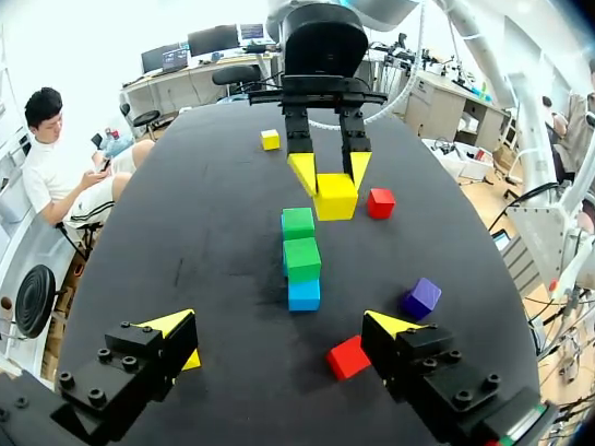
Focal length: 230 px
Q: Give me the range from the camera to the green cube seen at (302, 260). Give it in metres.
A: 0.202 m from the camera.
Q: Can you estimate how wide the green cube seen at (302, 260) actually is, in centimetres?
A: Something like 3.0 cm.
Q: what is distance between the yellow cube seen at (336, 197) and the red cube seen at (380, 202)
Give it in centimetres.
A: Approximately 14.3 cm.
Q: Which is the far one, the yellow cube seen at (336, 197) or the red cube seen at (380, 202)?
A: The red cube is the more distant one.
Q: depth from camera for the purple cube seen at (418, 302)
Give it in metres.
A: Roughly 0.196 m from the viewpoint.
